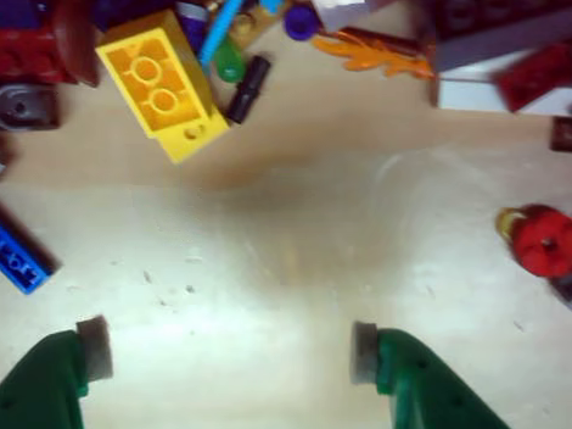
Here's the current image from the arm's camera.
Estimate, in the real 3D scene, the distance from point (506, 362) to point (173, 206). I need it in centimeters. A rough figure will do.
10 cm
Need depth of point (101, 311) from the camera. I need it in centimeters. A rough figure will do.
11 cm
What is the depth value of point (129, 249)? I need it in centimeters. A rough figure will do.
11 cm
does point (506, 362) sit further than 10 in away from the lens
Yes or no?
no
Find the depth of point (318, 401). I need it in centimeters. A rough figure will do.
12 cm
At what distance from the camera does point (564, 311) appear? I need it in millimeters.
111 mm
